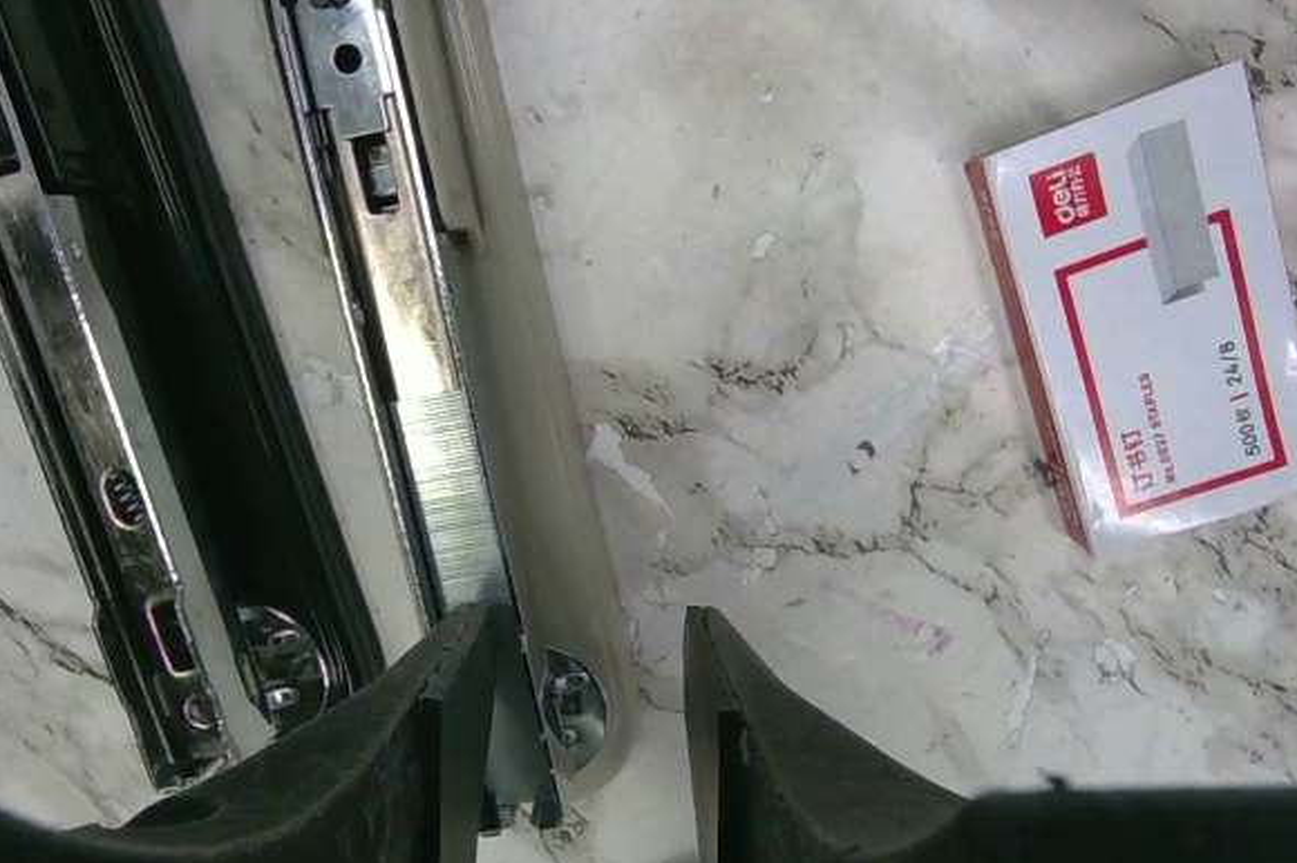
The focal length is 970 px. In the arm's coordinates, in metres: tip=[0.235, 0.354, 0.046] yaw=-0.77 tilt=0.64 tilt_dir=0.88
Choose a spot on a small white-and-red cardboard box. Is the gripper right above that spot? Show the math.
Small white-and-red cardboard box: pixel (1125, 206)
Where the gripper would land: (609, 569)
Gap right in the image ≈ 0.081 m
Gap up in the image ≈ 0.062 m
Image right, in the arm's axes = (cos(yaw), sin(yaw)) = (cos(-0.77), sin(-0.77)) = (0.718, -0.696)
Image up, in the arm's axes = (-sin(yaw), cos(yaw)) = (0.696, 0.718)
Move = gap right × image right + gap up × image up = 0.081 × (0.718, -0.696) + 0.062 × (0.696, 0.718) = (0.101, -0.012) m
New position = tip + move = (0.235, 0.354) + (0.101, -0.012) = (0.336, 0.342) m
Distance to move = √(0.101² + (-0.012)²) = 0.102 m
Lined up (within 0.02 m)? 0.102 ≥ 0.02, so no
